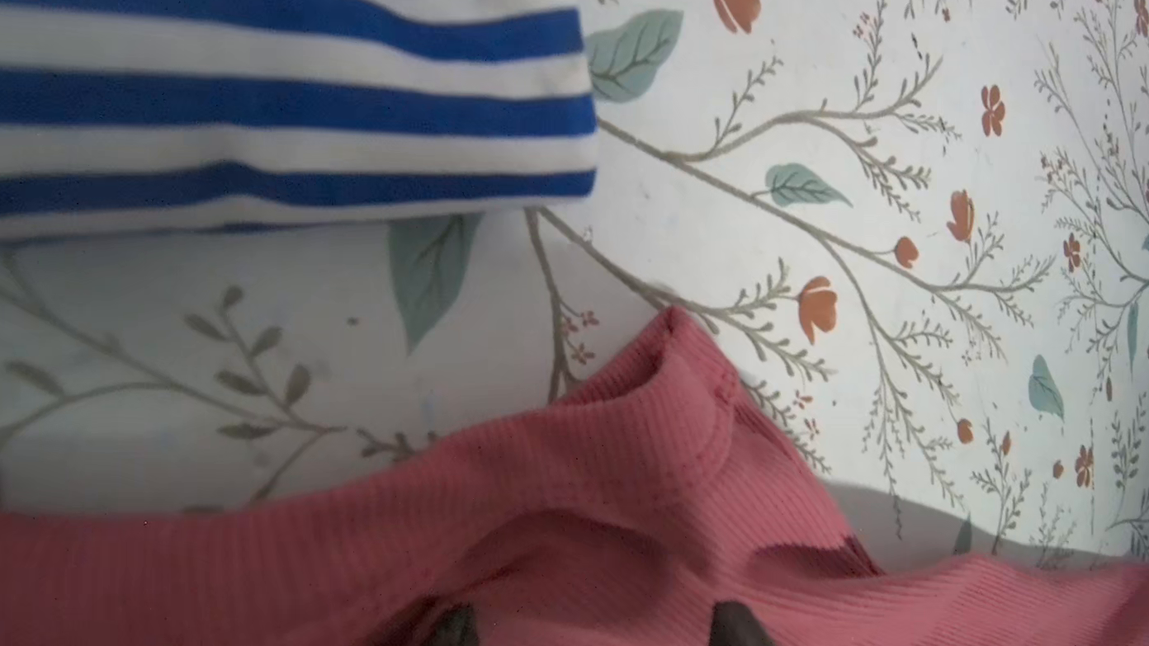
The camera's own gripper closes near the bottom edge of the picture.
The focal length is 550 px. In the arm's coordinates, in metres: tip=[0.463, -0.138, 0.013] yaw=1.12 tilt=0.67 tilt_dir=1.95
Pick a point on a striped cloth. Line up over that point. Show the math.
Striped cloth: at (176, 25)
Spot straight below the gripper: (580, 622)
Error right in the picture: about -0.057 m
Error up in the picture: about 0.083 m
Picture right, in the arm's axes = (cos(yaw), sin(yaw)) = (cos(1.12), sin(1.12)) = (0.436, 0.900)
Picture up, in the arm's axes = (-sin(yaw), cos(yaw)) = (-0.900, 0.436)
Move = error right * picture right + error up * picture up = -0.057 * (0.436, 0.900) + 0.083 * (-0.900, 0.436) = (-0.100, -0.015) m
Goal = tip + move = (0.463, -0.138) + (-0.100, -0.015) = (0.363, -0.153) m
Length of the move = sqrt((-0.100)^2 + (-0.015)^2) = 0.101 m
Lined up already (within 0.02 m)? 0.101 >= 0.02, so no
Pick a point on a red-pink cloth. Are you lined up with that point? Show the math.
Red-pink cloth: at (555, 521)
Spot straight below the gripper: (580, 622)
Error right in the picture: about -0.005 m
Error up in the picture: about 0.017 m
Picture right, in the arm's axes = (cos(yaw), sin(yaw)) = (cos(1.12), sin(1.12)) = (0.436, 0.900)
Picture up, in the arm's axes = (-sin(yaw), cos(yaw)) = (-0.900, 0.436)
Move = error right * picture right + error up * picture up = -0.005 * (0.436, 0.900) + 0.017 * (-0.900, 0.436) = (-0.017, 0.003) m
Goal = tip + move = (0.463, -0.138) + (-0.017, 0.003) = (0.446, -0.135) m
Length of the move = sqrt((-0.017)^2 + 0.003^2) = 0.017 m
Lined up (within 0.02 m)? 0.017 < 0.02, so yes
